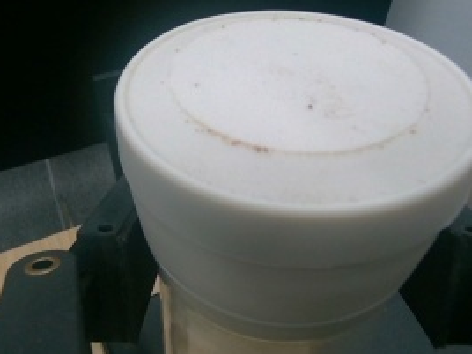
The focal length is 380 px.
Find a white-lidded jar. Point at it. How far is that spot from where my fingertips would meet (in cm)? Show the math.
Where the fingertips would meet: pixel (265, 187), depth ≈ 11.2 cm
White-lidded jar: pixel (302, 122), depth ≈ 5.9 cm
Ahead = object depth − fingertip depth = 5.9 − 11.2 = -5.3 cm
Right of the fingertips ≈ 0.1 cm
Down from the fingertips ≈ -1.3 cm
Straight-line distance = √(ahead² + right² + down²) = √((-5.3)² + 0.1² + (-1.3)²) = 5.5 cm
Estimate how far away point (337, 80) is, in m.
0.067
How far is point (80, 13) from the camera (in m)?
1.122
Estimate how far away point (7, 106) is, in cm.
117.9
